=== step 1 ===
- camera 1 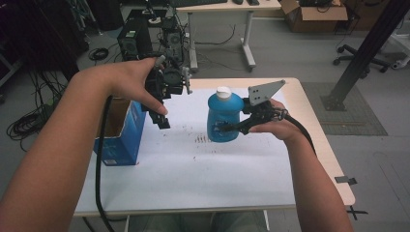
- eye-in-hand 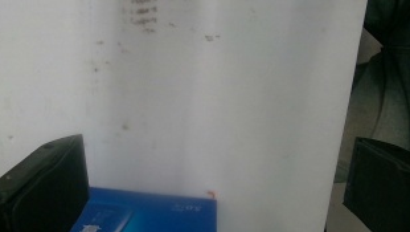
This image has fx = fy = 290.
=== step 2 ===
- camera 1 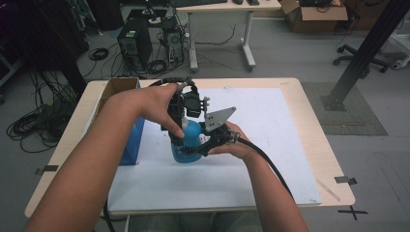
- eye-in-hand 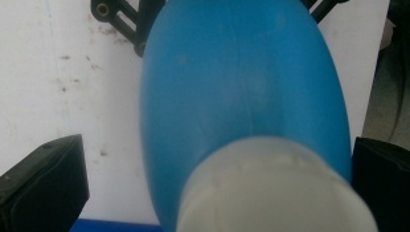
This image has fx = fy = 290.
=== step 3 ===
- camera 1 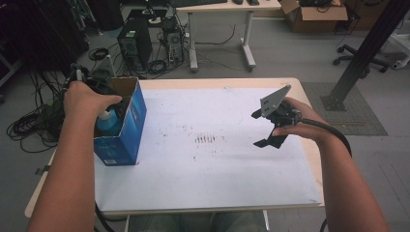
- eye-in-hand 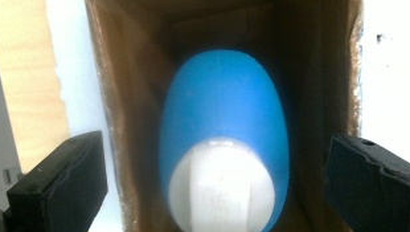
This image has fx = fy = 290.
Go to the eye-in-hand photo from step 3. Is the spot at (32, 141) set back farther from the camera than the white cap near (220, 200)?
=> yes
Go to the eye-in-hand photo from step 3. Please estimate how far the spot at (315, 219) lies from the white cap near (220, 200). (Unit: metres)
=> Roughly 0.102 m in a straight line.
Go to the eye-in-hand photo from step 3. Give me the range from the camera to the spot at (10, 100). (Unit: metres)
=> Close to 0.316 m.
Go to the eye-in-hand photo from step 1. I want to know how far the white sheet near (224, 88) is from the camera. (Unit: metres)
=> About 0.335 m from the camera.
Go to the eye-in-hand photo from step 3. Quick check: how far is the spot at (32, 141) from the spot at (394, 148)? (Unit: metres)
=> About 0.375 m apart.
